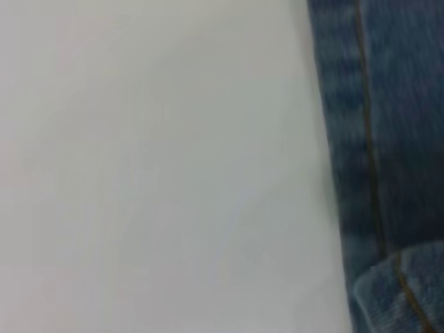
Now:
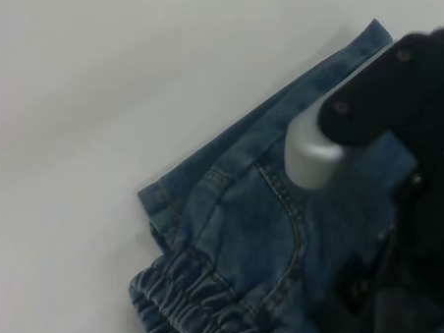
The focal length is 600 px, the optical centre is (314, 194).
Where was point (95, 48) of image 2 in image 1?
out of view
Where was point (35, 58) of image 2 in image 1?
out of view
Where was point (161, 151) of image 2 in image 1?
out of view
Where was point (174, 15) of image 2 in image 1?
out of view
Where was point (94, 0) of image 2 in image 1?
out of view
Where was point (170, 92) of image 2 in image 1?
out of view
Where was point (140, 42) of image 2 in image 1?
out of view
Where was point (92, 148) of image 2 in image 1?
out of view
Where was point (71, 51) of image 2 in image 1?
out of view
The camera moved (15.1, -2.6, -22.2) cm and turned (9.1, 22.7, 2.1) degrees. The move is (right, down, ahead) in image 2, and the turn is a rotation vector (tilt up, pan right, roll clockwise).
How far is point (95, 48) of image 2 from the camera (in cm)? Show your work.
Match in image 1: out of view, so can't triangulate
Estimated depth ≈ 42.2 cm
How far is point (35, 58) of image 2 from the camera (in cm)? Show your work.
Match in image 1: out of view, so can't triangulate
Estimated depth ≈ 41.4 cm
